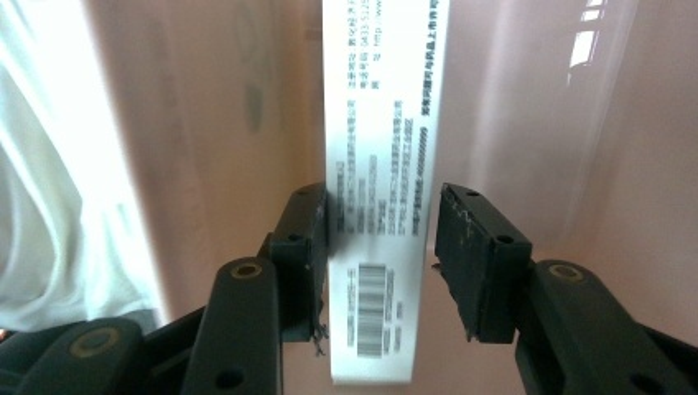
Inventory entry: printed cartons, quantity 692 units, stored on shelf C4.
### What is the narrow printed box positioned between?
The two black gripper jaws

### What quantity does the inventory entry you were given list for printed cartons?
692 units

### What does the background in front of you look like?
It is a smooth, slightly shiny pinkish-beige surface, with some pale fabric at one side.

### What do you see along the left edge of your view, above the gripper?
Pale, wrinkled fabric

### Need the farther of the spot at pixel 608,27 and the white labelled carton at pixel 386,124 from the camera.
The spot at pixel 608,27.

